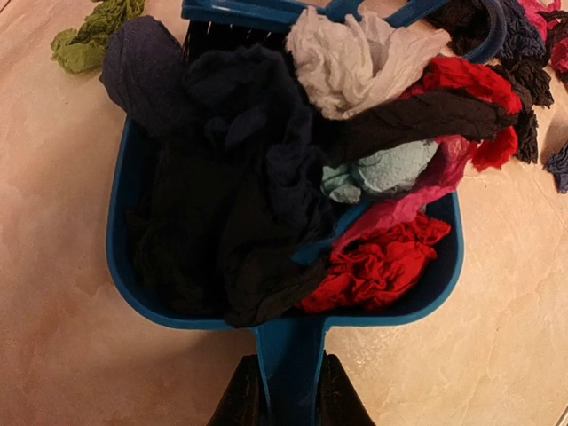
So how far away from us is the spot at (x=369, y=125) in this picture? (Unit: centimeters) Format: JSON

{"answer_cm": 8.0}

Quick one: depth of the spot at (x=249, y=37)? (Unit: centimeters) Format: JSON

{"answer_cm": 8.5}

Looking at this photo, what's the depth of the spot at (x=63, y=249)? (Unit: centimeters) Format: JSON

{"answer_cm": 10.4}

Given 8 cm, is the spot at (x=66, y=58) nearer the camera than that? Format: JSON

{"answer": false}

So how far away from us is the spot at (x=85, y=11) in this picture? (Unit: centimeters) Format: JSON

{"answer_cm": 12.8}

